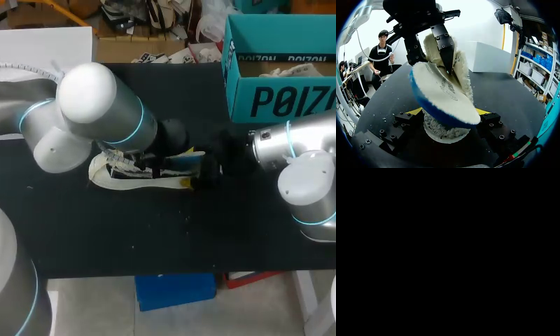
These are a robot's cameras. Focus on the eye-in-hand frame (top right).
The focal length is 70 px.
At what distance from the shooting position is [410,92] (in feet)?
0.577

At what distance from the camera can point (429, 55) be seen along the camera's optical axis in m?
0.109

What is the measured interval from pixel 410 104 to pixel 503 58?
476mm

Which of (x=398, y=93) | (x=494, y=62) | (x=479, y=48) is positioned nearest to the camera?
(x=398, y=93)

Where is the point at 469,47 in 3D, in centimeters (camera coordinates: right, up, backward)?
(10.6, 17.3, -32.2)

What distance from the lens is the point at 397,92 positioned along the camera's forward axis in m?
0.171

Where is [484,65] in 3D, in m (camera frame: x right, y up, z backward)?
(0.177, 0.087, -0.322)

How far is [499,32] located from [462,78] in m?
1.900

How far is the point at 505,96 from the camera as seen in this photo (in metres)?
0.179

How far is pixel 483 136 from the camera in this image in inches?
2.44

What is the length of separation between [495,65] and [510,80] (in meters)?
0.121

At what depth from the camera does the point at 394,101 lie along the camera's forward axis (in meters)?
0.141

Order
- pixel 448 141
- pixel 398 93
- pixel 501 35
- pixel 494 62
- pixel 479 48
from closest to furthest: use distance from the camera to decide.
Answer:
pixel 448 141
pixel 398 93
pixel 479 48
pixel 494 62
pixel 501 35

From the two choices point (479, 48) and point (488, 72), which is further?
point (488, 72)

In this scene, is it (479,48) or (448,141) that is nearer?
(448,141)

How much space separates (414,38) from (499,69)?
0.449 metres

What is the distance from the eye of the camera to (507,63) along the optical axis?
0.348 meters

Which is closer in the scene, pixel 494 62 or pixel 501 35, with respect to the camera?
pixel 494 62

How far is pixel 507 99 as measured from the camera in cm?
16.4

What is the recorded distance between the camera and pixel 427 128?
77 millimetres

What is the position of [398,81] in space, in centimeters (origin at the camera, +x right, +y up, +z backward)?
(-17.6, 0.4, -21.9)

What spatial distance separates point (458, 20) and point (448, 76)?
1.636 metres

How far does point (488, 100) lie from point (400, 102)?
21.5 cm
